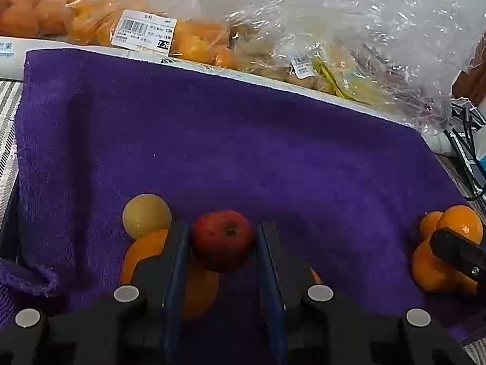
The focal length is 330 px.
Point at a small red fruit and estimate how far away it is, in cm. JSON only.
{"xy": [222, 236], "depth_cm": 11.3}
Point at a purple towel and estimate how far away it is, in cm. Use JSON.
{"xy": [107, 130], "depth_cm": 19.9}
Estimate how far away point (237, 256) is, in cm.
11.3
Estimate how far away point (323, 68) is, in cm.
31.0
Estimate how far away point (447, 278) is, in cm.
16.8
